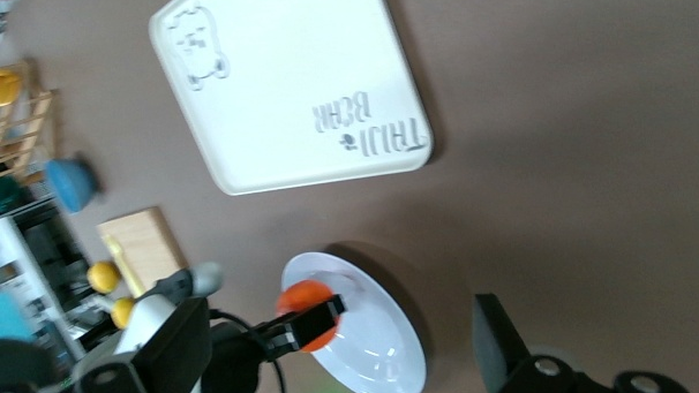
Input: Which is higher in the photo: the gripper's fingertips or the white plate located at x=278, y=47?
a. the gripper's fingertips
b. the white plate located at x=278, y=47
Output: b. the white plate located at x=278, y=47
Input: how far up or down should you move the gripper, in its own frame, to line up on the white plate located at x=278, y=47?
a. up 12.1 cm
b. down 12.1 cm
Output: a. up 12.1 cm
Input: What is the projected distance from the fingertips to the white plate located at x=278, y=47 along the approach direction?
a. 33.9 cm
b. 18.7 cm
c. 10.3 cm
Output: a. 33.9 cm
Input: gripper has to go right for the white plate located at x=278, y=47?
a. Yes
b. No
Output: b. No
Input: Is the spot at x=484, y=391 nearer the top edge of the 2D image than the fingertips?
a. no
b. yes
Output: a. no
